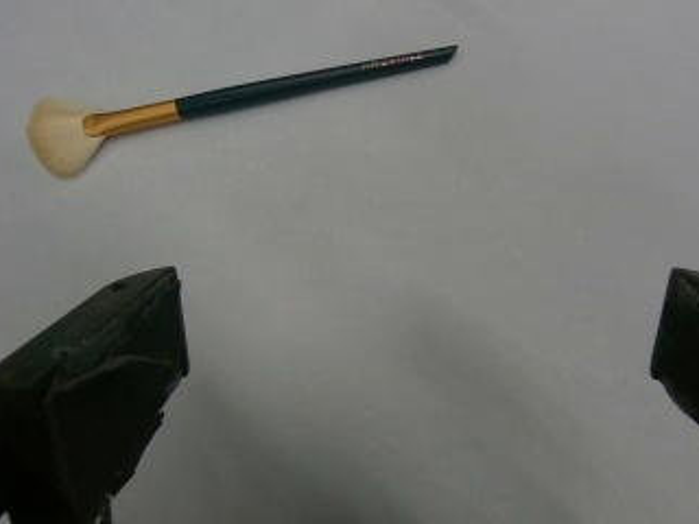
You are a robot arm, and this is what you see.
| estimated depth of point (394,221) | 6.7 in |
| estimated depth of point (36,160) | 7.3 in |
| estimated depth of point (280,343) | 6.4 in |
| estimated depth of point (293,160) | 7.0 in |
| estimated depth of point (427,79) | 7.2 in |
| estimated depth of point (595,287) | 6.3 in |
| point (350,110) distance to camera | 7.2 in |
